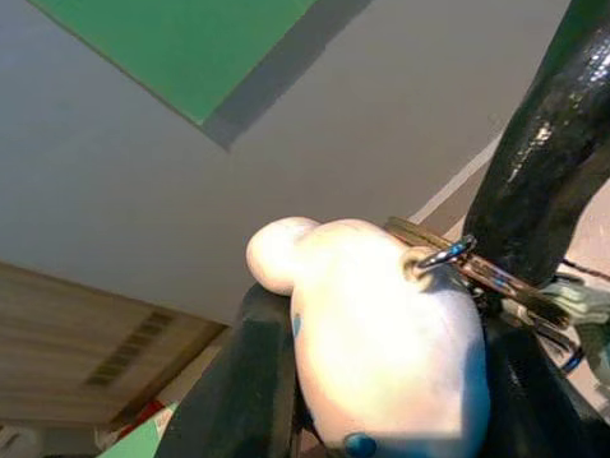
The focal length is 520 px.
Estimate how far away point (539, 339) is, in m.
0.073
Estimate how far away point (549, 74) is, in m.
0.066
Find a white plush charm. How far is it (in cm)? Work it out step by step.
Position in the image: (380, 357)
Opposite edges: (305, 402), (483, 331)
Span in pixels = sqrt((483 - 305)**2 + (402 - 331)**2) = 192 px
Real span ~ 2.5 cm
Depth = focal length * real span / span in pixels = 520 * 2.5 / 192 = 6.8 cm
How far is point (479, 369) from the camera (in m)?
0.065
